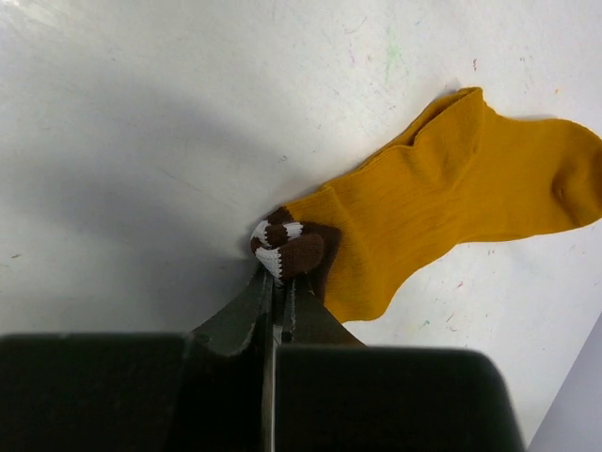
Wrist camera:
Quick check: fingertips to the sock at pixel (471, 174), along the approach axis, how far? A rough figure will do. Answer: 0.08 m.
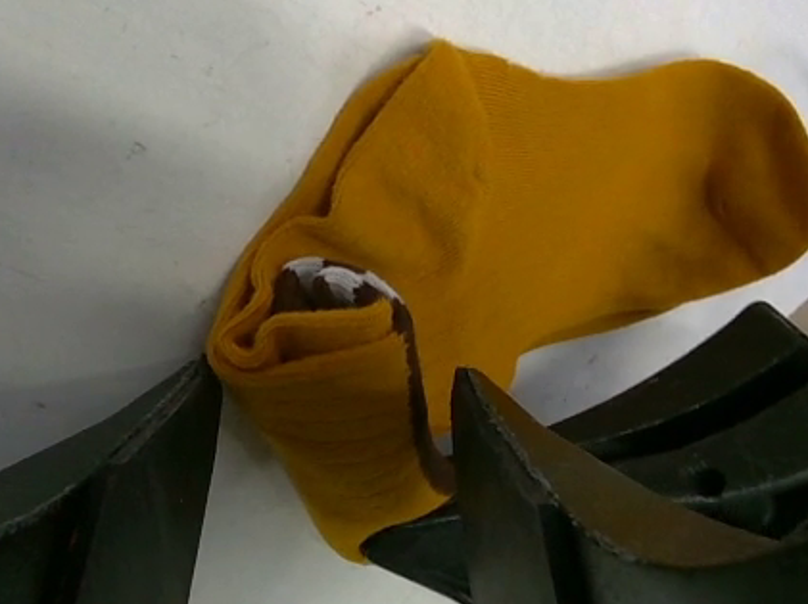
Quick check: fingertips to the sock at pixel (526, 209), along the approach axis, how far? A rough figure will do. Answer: 0.06 m.
